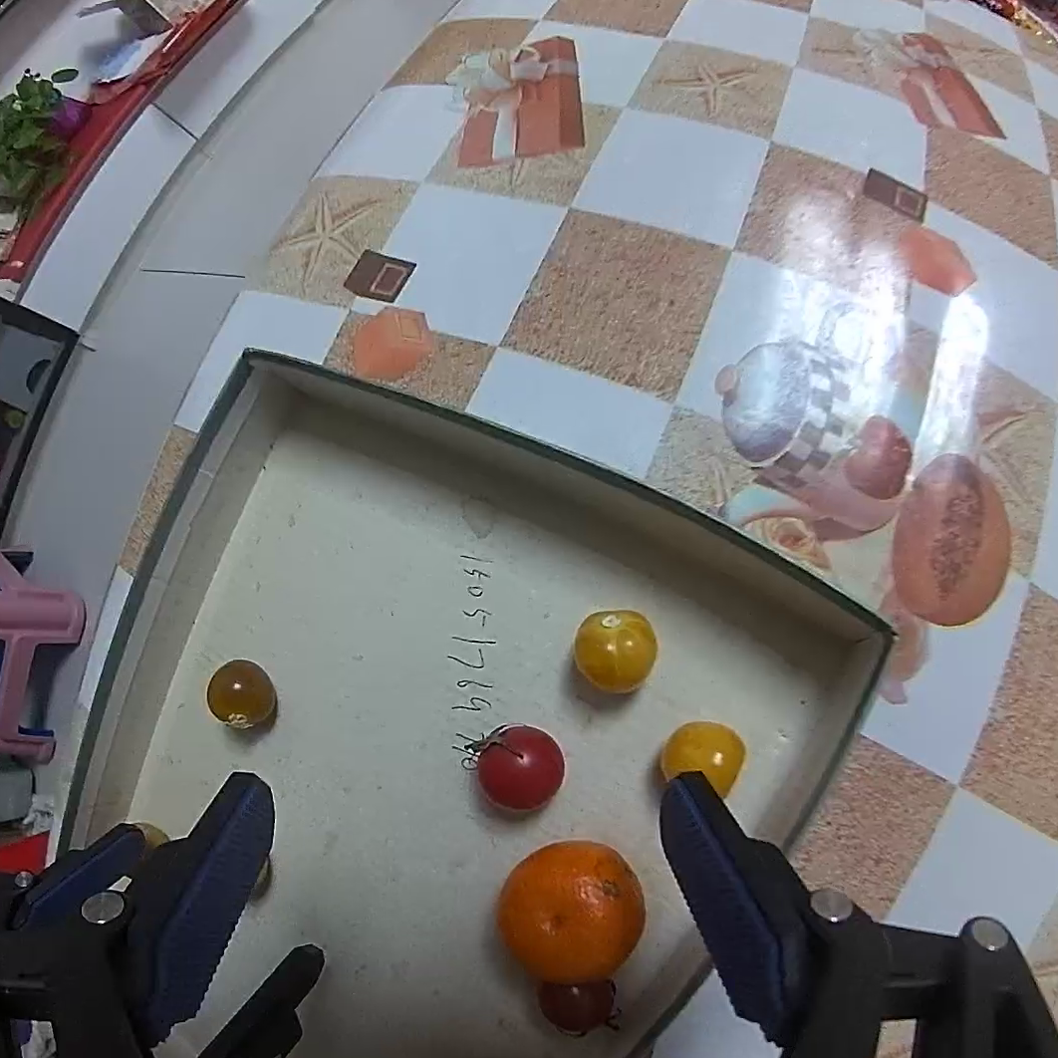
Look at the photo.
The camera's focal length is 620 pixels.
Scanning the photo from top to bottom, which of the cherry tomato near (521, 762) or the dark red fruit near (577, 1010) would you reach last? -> The dark red fruit
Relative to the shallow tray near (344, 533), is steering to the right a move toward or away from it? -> Away from
